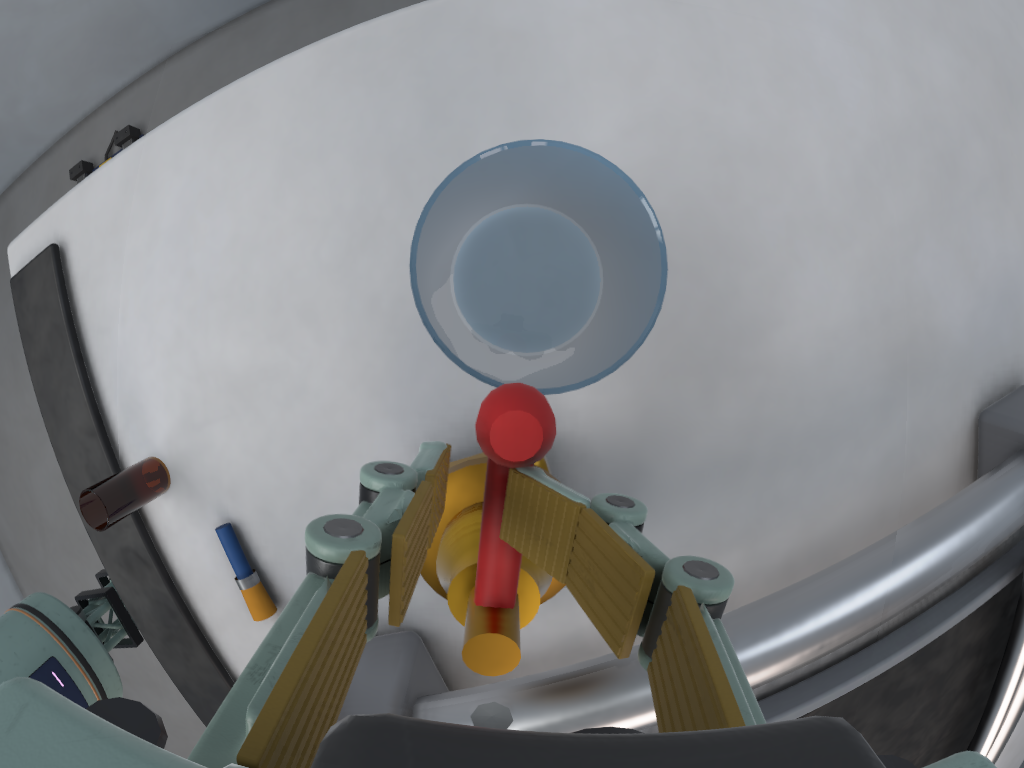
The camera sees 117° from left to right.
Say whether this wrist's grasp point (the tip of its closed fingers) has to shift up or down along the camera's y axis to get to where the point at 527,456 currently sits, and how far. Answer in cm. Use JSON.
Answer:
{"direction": "up", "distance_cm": 2.2}

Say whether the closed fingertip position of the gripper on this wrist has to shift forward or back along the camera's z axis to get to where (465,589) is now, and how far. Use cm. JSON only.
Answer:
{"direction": "forward", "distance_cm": 4.1}

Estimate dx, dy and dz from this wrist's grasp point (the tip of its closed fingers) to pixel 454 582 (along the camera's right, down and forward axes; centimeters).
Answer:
(-2.6, 5.1, 4.1)

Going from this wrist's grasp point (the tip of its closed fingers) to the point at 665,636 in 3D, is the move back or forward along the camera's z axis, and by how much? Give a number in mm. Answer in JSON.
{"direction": "back", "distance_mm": 82}

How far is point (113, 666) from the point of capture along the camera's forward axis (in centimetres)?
63.6

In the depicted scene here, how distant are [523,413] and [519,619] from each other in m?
0.110

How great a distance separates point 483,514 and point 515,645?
0.060 metres

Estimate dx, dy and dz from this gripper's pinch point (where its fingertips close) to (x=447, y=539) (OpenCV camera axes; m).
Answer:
(-0.033, 0.037, 0.070)

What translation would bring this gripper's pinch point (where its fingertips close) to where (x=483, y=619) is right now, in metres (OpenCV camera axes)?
(-0.009, 0.055, 0.007)

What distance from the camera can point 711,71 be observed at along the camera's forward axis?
0.325m

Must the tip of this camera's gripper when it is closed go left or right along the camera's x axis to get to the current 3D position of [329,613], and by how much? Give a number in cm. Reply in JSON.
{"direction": "left", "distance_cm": 3.4}

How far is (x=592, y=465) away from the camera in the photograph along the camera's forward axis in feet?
1.234

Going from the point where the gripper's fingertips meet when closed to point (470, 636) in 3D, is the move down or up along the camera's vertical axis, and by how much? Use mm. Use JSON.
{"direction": "down", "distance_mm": 59}

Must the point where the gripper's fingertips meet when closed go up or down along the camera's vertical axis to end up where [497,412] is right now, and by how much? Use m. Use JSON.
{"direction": "up", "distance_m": 0.039}

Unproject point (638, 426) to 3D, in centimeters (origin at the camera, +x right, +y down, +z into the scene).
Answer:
(9.6, 3.2, 37.1)

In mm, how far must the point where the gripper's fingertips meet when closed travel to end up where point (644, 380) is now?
202

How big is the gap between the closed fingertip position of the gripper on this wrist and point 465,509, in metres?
0.095

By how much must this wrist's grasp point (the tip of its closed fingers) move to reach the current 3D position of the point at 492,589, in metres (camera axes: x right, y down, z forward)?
(-0.006, 0.043, 0.015)

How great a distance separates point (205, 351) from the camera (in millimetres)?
359
